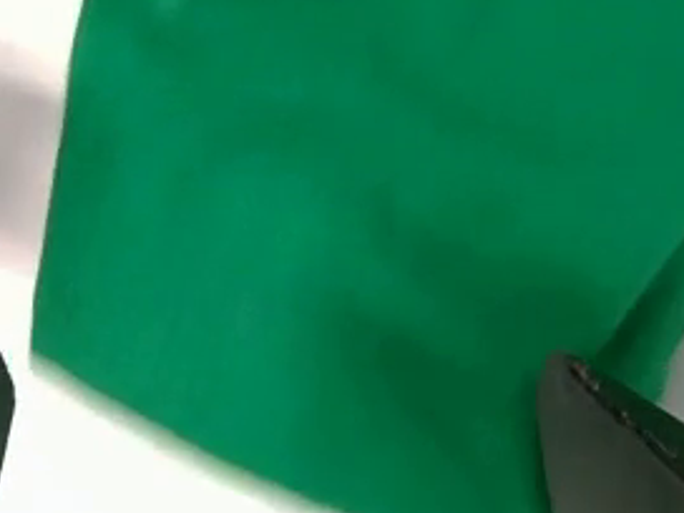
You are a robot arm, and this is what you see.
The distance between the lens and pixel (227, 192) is 25.5 centimeters.
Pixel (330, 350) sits 24.3 centimeters from the camera.
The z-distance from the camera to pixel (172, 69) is 26.3 centimeters.
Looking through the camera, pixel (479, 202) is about 22.0 centimeters away.
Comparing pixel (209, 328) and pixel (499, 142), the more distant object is pixel (209, 328).
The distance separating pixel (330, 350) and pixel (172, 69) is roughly 8.7 centimeters.
